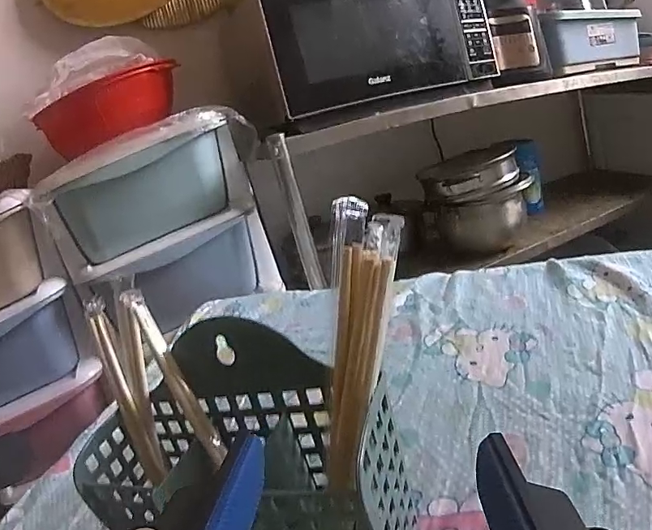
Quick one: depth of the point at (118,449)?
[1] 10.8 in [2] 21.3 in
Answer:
[1]
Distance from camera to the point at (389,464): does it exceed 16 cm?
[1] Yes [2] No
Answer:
[1]
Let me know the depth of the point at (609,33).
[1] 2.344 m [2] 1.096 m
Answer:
[2]
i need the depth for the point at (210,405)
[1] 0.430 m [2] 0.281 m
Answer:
[2]
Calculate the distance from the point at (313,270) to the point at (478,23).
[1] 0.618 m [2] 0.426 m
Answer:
[1]
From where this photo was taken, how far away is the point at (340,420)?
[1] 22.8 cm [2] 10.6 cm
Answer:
[1]
